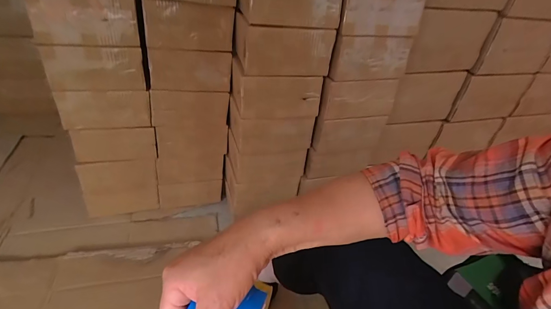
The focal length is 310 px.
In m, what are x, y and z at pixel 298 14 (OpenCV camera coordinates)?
(0.053, -0.311, 0.688)

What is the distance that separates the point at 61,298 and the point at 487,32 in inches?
49.82

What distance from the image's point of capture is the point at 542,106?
3.566 ft

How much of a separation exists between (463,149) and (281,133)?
742mm

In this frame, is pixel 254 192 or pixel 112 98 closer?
pixel 112 98

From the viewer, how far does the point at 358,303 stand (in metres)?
0.410

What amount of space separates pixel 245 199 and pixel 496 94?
88.8cm

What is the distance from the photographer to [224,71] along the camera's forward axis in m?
0.768

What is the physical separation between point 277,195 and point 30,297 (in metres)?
0.595

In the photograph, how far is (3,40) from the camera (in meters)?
1.154

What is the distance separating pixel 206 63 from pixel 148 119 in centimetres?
19.5

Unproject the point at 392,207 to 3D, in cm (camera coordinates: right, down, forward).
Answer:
(12.1, 5.5, 31.3)

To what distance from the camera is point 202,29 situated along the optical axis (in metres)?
0.671

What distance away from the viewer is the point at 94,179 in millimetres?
819

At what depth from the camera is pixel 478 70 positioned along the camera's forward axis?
0.910 m

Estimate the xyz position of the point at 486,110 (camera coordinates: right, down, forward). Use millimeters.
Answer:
(718, -150, 1020)

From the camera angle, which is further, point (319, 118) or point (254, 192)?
point (254, 192)

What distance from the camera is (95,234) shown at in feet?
2.792

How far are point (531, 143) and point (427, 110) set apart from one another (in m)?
0.729

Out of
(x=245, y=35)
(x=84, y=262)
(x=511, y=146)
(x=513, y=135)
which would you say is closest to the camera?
(x=511, y=146)

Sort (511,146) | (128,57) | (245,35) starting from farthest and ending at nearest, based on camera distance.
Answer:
1. (128,57)
2. (245,35)
3. (511,146)

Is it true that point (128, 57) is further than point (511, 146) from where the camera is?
Yes

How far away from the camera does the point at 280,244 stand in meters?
0.274
